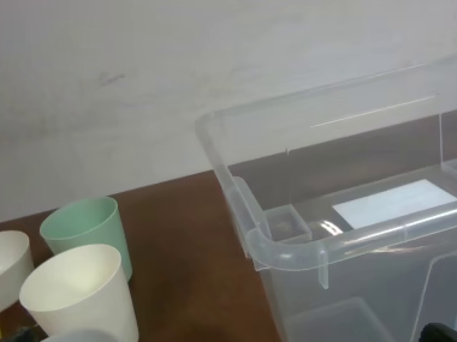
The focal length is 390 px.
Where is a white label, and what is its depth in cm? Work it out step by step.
Position in the image: (419, 196)
Edge pixels: (342, 217), (441, 189)
Apparent span = √((441 - 342)² + (217 - 189)²) = 103 px
Physical span ≈ 12.3 cm
Depth = focal length · physical span / apparent span = 390 · 12.3 / 103 = 46.6 cm
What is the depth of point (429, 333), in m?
0.09
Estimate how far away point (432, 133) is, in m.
0.47
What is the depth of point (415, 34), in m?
0.60
